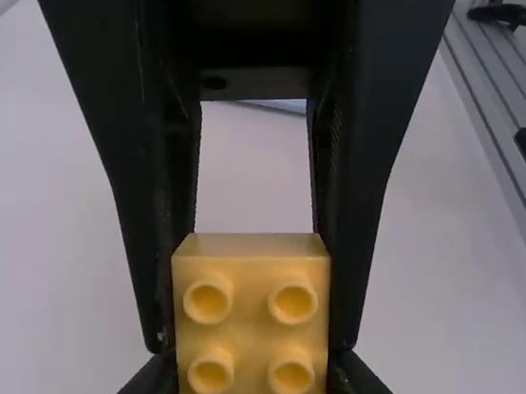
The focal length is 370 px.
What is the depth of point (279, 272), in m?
0.07
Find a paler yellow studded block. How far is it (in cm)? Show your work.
Pixel: (251, 291)
Opposite edges: (176, 327), (327, 327)
Span in pixels = 327 − 176 = 151 px
Physical span ≈ 3.0 cm
Depth = focal length × physical span / span in pixels = 370 × 3.0 / 151 = 7.4 cm
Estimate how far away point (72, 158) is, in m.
0.36
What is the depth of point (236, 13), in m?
0.09
